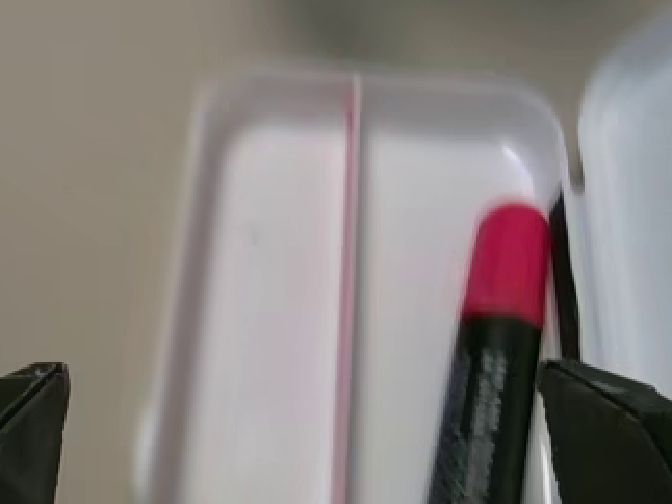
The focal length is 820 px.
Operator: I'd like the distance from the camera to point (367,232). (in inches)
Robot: 7.8 inches.
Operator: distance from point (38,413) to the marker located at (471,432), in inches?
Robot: 3.4 inches.
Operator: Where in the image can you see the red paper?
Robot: I can't answer that: there isn't a red paper in the photo.
